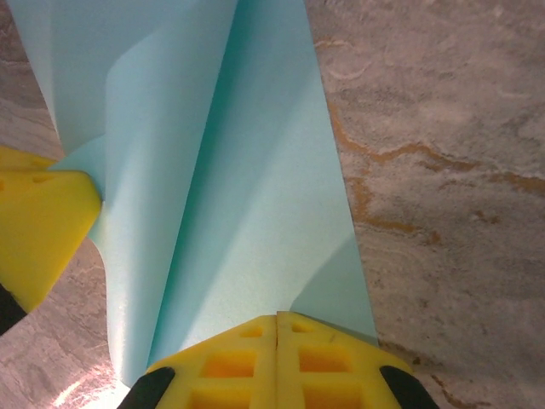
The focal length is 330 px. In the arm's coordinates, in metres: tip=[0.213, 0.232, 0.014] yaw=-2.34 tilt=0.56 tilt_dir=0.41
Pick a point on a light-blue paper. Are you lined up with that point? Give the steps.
Light-blue paper: at (188, 106)
Going straight down, the gripper lands at: (278, 329)
Offset right in the picture: about -0.022 m
Offset up in the picture: about 0.062 m
Picture right, in the arm's axes = (cos(yaw), sin(yaw)) = (cos(-2.34), sin(-2.34)) = (-0.696, -0.718)
Picture up, in the arm's axes = (-sin(yaw), cos(yaw)) = (0.718, -0.696)
Move = offset right * picture right + offset up * picture up = -0.022 * (-0.696, -0.718) + 0.062 * (0.718, -0.696) = (0.060, -0.027) m
Goal = tip + move = (0.213, 0.232) + (0.060, -0.027) = (0.273, 0.205) m
Distance to move = sqrt(0.060^2 + (-0.027)^2) = 0.066 m
Lined up (within 0.02 m)? 0.066 >= 0.02, so no
